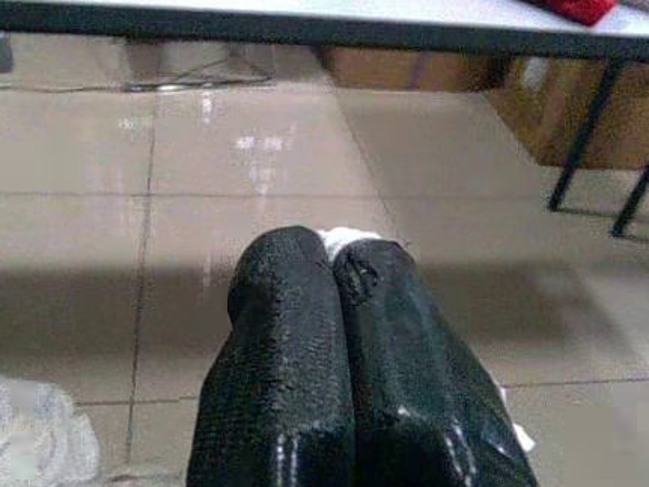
Say which is more distant from the camera: the point at <12, 481> or the point at <380, 383>.
the point at <12, 481>
Where along the depth axis is the point at <607, 3>, counting from the camera?
0.409 m
Determine the distance from the point at <300, 327> to the point at <12, 481>.
0.881 m
is the point at <103, 409> further away than 0.4 m from cam
(yes/no)
yes
The point at <530, 36> or the point at <300, 327>, which one's closer?
the point at <300, 327>
Checking: how far is the point at <24, 437> from my camera right now?
0.841 m
